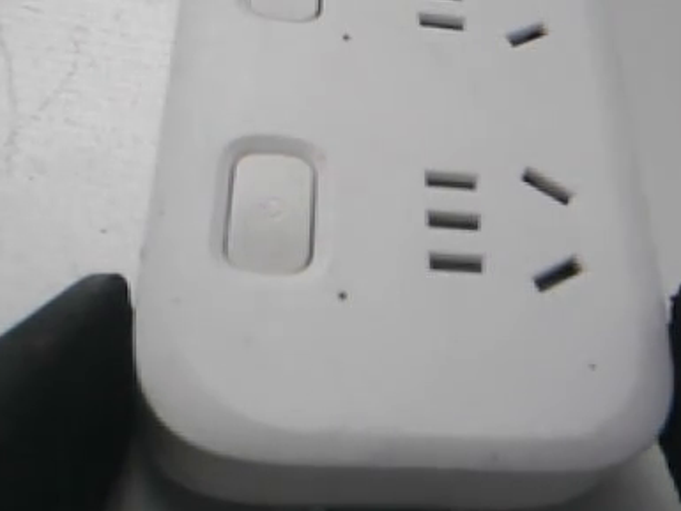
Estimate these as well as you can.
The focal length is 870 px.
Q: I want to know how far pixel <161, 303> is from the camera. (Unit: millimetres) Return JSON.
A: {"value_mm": 94}
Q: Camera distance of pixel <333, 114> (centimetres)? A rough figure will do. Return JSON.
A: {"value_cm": 11}
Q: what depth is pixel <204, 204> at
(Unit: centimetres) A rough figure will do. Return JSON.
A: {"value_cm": 10}
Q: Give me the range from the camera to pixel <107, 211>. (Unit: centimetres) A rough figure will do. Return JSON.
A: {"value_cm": 14}
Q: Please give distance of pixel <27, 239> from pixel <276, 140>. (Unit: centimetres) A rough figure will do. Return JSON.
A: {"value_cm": 5}
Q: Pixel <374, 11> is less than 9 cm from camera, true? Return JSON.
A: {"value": false}
